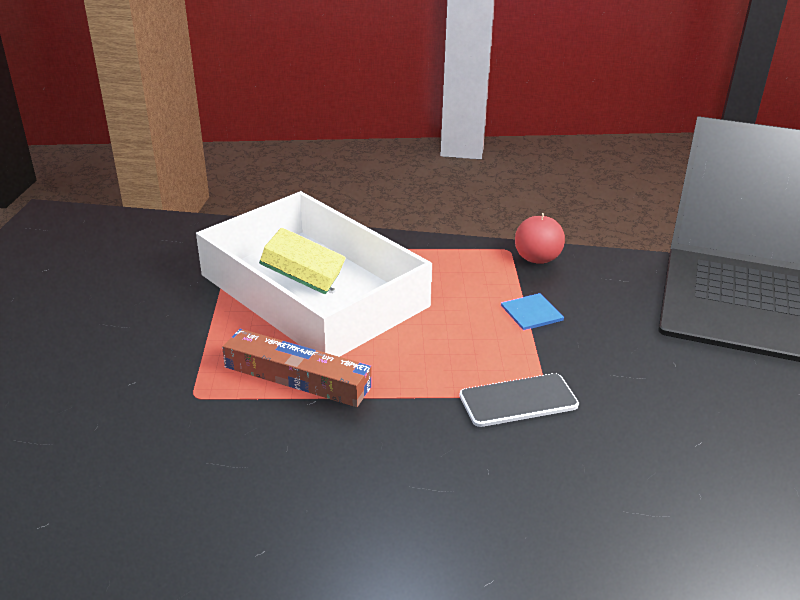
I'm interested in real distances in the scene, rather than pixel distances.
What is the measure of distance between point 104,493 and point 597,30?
3.139 meters

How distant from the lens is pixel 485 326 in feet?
4.023

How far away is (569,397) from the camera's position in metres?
1.089

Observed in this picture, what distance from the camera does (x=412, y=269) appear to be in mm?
1252

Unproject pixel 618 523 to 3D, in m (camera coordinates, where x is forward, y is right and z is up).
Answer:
(0.932, 0.238, -0.243)

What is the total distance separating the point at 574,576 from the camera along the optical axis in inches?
34.40

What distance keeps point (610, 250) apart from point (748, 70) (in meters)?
2.401

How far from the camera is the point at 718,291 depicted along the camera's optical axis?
128.8cm

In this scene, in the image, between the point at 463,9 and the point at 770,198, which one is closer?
the point at 770,198

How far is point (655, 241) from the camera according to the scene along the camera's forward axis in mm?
3049

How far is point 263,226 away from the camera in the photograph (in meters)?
1.366

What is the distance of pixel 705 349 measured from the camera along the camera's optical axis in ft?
3.906

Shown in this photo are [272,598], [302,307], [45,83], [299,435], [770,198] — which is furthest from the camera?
[45,83]

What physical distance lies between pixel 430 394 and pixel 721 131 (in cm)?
67.0

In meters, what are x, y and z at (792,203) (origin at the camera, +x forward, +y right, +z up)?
(1.343, 0.616, 0.151)

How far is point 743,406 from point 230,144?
294.7 cm

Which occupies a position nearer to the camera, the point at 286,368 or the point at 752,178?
the point at 286,368

